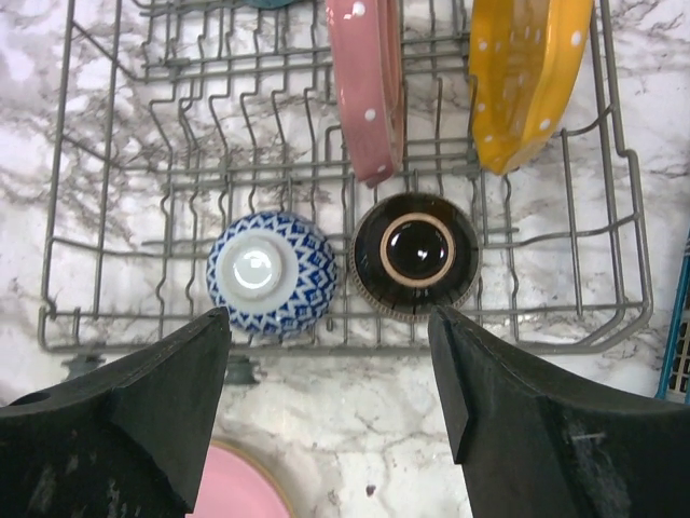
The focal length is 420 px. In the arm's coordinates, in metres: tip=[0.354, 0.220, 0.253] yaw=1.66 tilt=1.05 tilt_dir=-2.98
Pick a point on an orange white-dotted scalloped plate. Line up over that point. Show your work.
Orange white-dotted scalloped plate: pixel (525, 42)
Where the gripper would land: (377, 329)
Gap right in the image ≈ 0.113 m
Gap up in the image ≈ 0.187 m
Image right, in the arm's axes = (cos(yaw), sin(yaw)) = (cos(1.66), sin(1.66)) = (-0.089, 0.996)
Image up, in the arm's axes = (-sin(yaw), cos(yaw)) = (-0.996, -0.089)
Move = gap right · image right + gap up · image up = 0.113 · (-0.089, 0.996) + 0.187 · (-0.996, -0.089) = (-0.196, 0.096) m
New position = tip + move = (0.354, 0.220) + (-0.196, 0.096) = (0.158, 0.316) m
Length of the move = √((-0.196)² + 0.096²) = 0.218 m
Already lined up (within 0.02 m)? 0.218 ≥ 0.02, so no
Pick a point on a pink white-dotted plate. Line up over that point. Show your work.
Pink white-dotted plate: pixel (238, 488)
Where the gripper would land: (377, 329)
Gap right in the image ≈ -0.121 m
Gap up in the image ≈ -0.133 m
Image right, in the arm's axes = (cos(yaw), sin(yaw)) = (cos(1.66), sin(1.66)) = (-0.089, 0.996)
Image up, in the arm's axes = (-sin(yaw), cos(yaw)) = (-0.996, -0.089)
Move = gap right · image right + gap up · image up = -0.121 · (-0.089, 0.996) + (-0.133) · (-0.996, -0.089) = (0.143, -0.109) m
New position = tip + move = (0.354, 0.220) + (0.143, -0.109) = (0.497, 0.111) m
Length of the move = √(0.143² + (-0.109)²) = 0.180 m
Already lined up (within 0.02 m)? 0.180 ≥ 0.02, so no
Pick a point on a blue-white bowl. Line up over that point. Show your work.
Blue-white bowl: pixel (272, 272)
Where the gripper would land: (377, 329)
Gap right in the image ≈ -0.074 m
Gap up in the image ≈ 0.043 m
Image right, in the arm's axes = (cos(yaw), sin(yaw)) = (cos(1.66), sin(1.66)) = (-0.089, 0.996)
Image up, in the arm's axes = (-sin(yaw), cos(yaw)) = (-0.996, -0.089)
Move = gap right · image right + gap up · image up = -0.074 · (-0.089, 0.996) + 0.043 · (-0.996, -0.089) = (-0.036, -0.078) m
New position = tip + move = (0.354, 0.220) + (-0.036, -0.078) = (0.318, 0.142) m
Length of the move = √((-0.036)² + (-0.078)²) = 0.086 m
Already lined up (within 0.02 m)? 0.086 ≥ 0.02, so no
